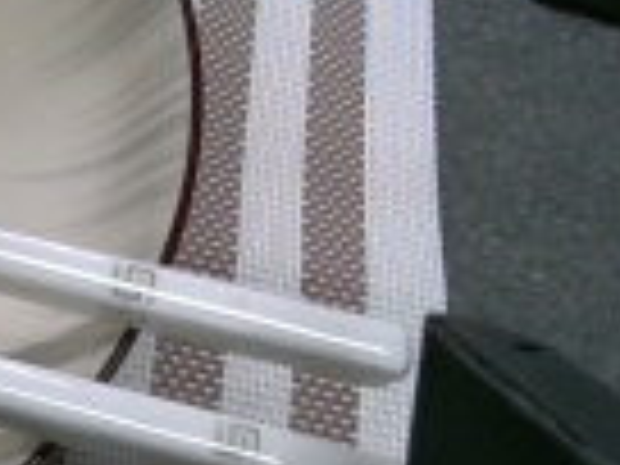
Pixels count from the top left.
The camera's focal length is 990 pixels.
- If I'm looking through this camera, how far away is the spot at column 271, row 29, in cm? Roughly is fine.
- The spot at column 271, row 29 sits about 20 centimeters away.
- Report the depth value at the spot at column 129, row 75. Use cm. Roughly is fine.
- Close to 15 centimeters.
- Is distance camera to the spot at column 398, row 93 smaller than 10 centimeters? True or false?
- false
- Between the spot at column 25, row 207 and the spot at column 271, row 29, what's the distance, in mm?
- That's roughly 74 millimeters.
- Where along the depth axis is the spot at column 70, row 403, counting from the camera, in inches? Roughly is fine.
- 4 inches or so.
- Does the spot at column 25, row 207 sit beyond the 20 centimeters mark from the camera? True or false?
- false
